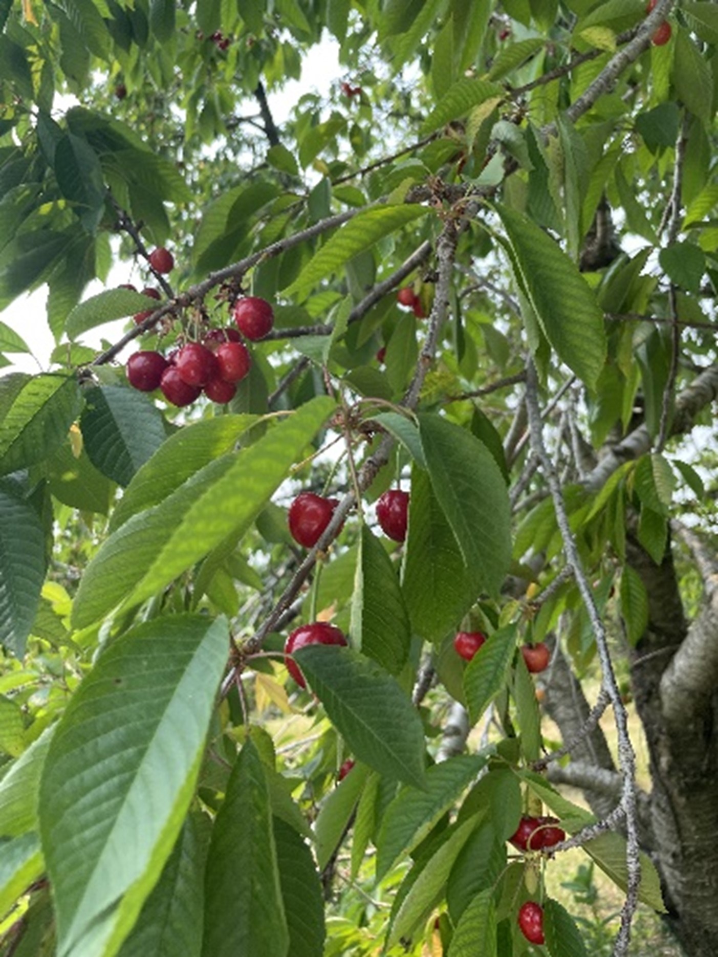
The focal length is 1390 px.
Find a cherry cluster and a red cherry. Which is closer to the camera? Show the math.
Cherry cluster: at (203, 356), depth ≈ 78.7 cm
Red cherry: at (309, 638), depth ≈ 54.6 cm
Depths: 54.6 < 78.7
Answer: red cherry
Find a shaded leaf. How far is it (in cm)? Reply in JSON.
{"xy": [556, 296], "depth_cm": 61.7}
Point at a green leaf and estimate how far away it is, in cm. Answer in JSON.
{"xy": [193, 517], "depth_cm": 41.6}
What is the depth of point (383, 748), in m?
0.486
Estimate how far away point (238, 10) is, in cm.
114.0
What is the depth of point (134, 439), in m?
0.669
